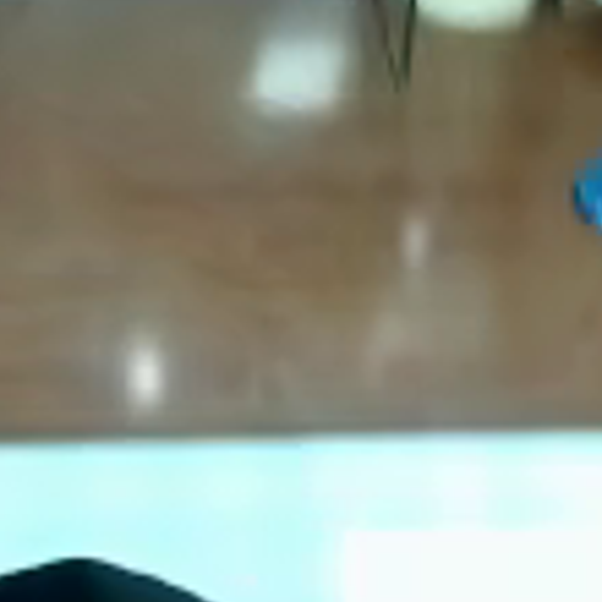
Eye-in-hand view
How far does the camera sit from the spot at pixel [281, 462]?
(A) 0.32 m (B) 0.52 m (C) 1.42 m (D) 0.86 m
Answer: D
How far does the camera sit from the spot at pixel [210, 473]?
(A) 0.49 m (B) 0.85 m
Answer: B
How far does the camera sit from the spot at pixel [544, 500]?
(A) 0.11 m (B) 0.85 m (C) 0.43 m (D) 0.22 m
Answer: B
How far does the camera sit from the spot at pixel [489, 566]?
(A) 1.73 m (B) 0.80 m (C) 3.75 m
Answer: B
